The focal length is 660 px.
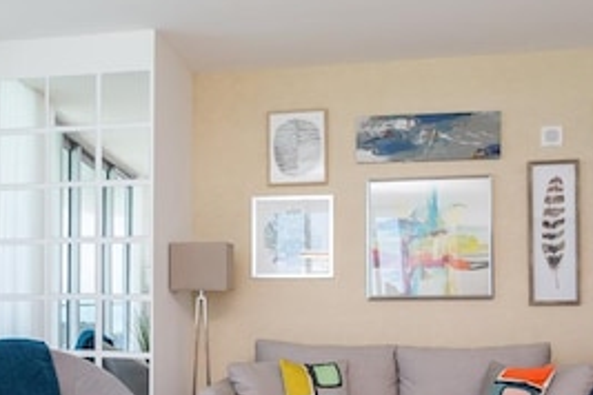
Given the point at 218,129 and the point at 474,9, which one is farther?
the point at 218,129

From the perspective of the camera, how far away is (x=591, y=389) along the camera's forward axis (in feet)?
11.4

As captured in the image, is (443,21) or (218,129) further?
(218,129)

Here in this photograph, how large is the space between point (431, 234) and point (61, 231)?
244 centimetres

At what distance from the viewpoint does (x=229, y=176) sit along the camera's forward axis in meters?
4.76

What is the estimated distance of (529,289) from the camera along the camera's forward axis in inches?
172

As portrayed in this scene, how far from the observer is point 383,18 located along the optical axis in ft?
13.2

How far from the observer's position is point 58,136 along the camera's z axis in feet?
14.0

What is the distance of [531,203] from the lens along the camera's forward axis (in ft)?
14.6

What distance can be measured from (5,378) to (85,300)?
1.11 meters

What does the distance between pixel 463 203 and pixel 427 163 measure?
1.19 feet

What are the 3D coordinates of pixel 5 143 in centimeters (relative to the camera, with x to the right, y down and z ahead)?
(-191, -34, 429)

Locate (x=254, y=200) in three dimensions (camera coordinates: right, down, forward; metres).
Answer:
(-0.31, 0.04, 4.70)

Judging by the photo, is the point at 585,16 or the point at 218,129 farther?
the point at 218,129

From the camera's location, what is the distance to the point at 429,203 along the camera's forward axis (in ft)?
14.8

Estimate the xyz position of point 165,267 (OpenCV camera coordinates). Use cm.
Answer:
(-85, 46, 415)

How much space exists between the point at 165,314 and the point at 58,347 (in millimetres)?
712

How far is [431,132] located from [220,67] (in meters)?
1.54

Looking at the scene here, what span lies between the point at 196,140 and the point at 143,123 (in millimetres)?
726

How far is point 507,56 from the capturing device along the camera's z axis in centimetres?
465

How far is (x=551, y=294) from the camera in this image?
4342mm
